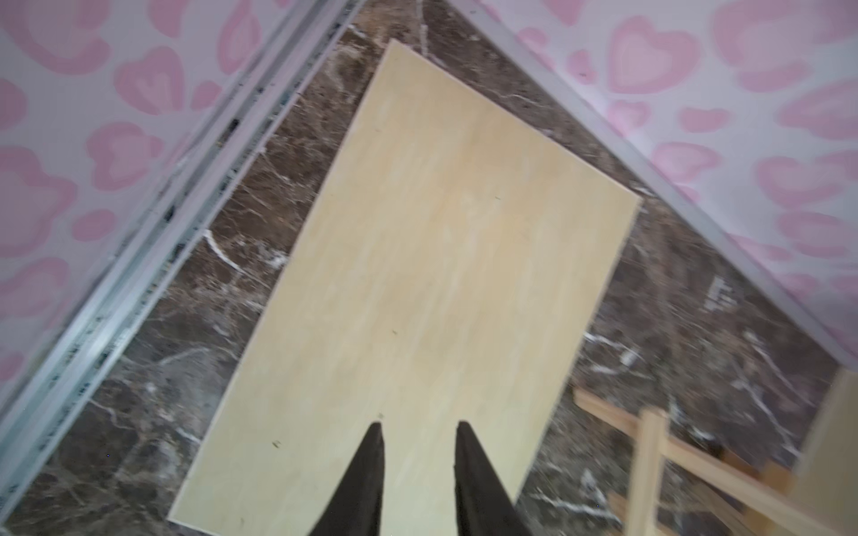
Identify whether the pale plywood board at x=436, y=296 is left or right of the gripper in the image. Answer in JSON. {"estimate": "right"}
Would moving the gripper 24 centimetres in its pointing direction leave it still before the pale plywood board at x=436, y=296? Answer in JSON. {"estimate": false}
